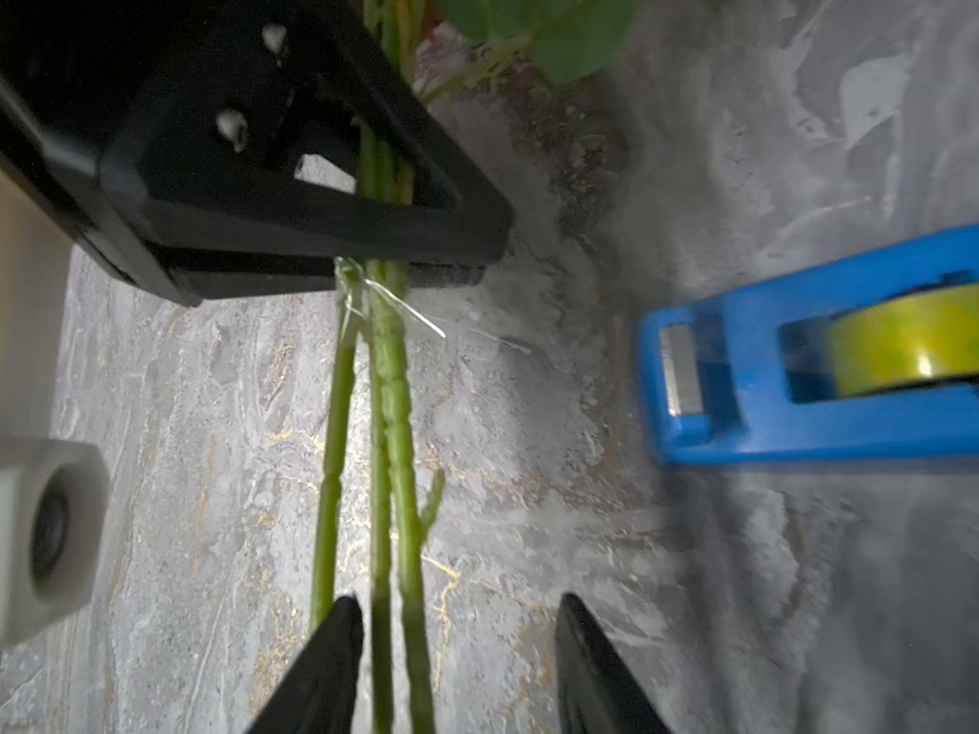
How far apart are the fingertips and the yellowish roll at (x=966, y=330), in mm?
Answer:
About 127mm straight-line.
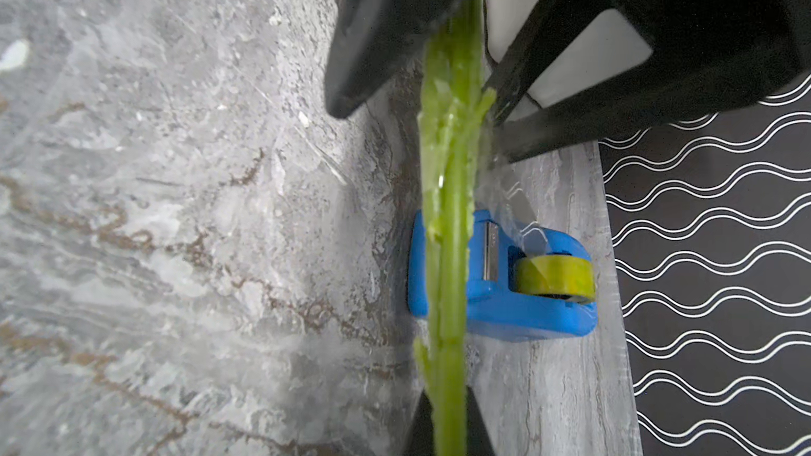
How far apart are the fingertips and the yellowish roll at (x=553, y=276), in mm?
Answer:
About 102mm straight-line.
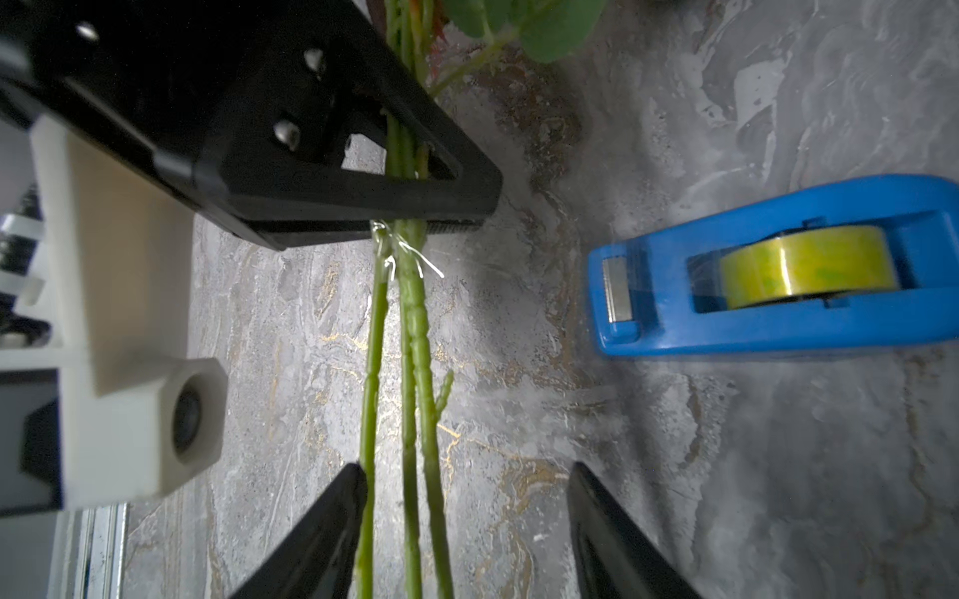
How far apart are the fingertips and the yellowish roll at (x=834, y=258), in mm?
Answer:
About 128mm straight-line.
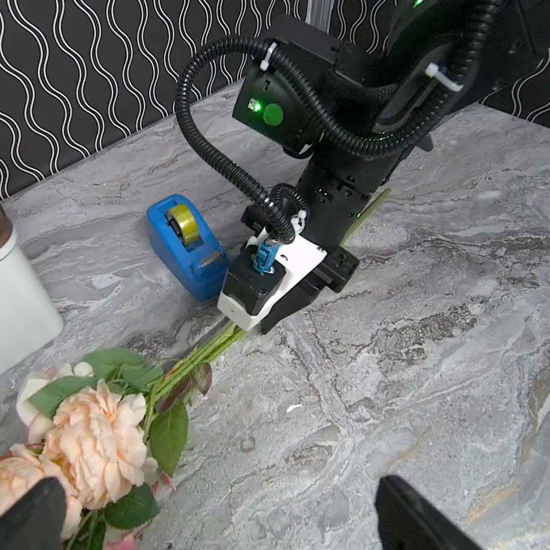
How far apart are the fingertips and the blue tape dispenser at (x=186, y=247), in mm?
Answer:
About 296mm straight-line.
